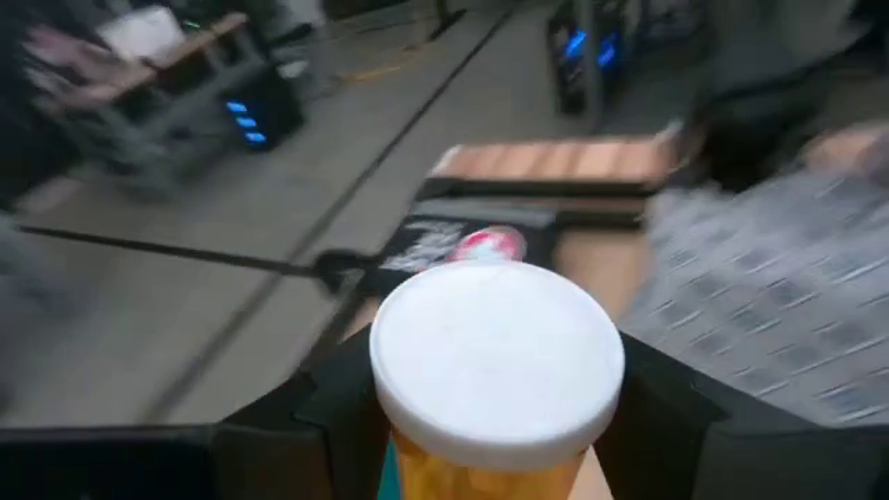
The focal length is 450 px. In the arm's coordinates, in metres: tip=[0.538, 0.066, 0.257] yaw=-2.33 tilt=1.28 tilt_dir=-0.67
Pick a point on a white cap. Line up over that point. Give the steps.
White cap: pixel (496, 353)
Where the gripper would land: (489, 333)
Gap right in the image: about 0.005 m
Gap up in the image: about -0.024 m
Image right, in the arm's axes = (cos(yaw), sin(yaw)) = (cos(-2.33), sin(-2.33)) = (-0.688, -0.725)
Image up, in the arm's axes = (-sin(yaw), cos(yaw)) = (0.725, -0.688)
Move = gap right * image right + gap up * image up = 0.005 * (-0.688, -0.725) + (-0.024) * (0.725, -0.688) = (-0.021, 0.013) m
Target = tip + move = (0.538, 0.066) + (-0.021, 0.013) = (0.517, 0.079) m
Distance to move = sqrt((-0.021)^2 + 0.013^2) = 0.025 m
Lined up to begin with (within 0.02 m)? 0.025 >= 0.02, so no
